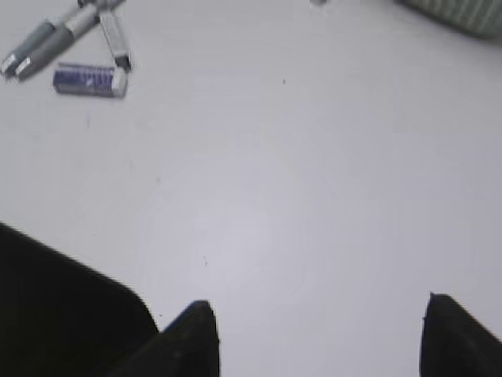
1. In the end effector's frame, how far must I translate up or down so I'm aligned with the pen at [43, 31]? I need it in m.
0.048 up
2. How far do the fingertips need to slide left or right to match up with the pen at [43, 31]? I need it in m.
0.210 left
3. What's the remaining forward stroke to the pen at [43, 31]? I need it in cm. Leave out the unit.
33.0
